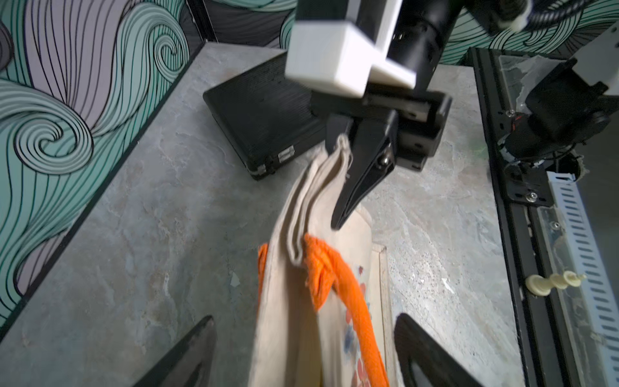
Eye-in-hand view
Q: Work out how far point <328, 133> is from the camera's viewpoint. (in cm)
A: 16.7 cm
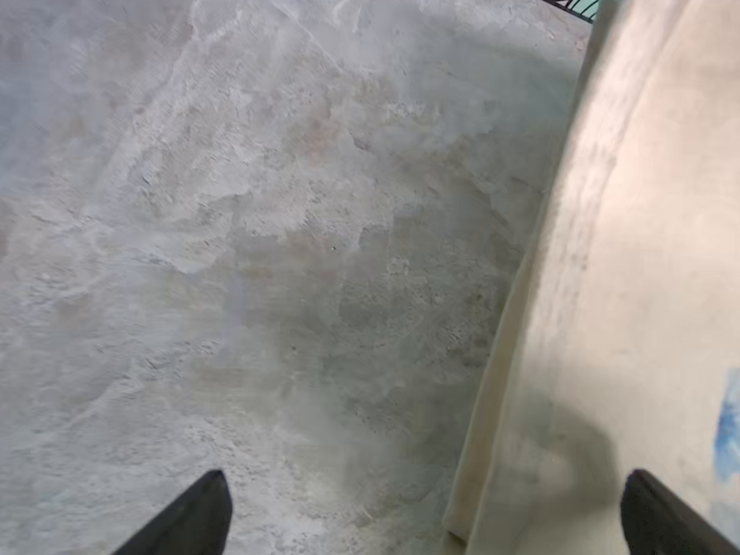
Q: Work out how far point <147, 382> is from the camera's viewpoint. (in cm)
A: 21.2 cm
